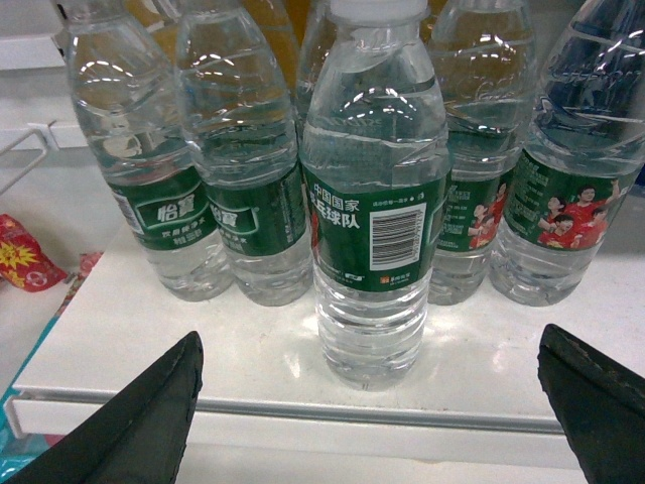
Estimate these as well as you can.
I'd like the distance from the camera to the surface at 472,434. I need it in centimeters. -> 23.7 cm
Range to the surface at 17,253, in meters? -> 0.624 m
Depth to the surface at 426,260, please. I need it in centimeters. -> 17.7 cm
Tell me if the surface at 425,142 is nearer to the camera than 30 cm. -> Yes
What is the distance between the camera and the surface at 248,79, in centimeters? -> 19.9 cm
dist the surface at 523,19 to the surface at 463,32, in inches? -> 1.2 in
